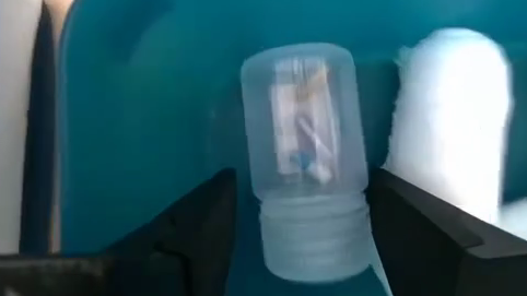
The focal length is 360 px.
side offset from the jaws to the teal bin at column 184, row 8 = left by 31 mm
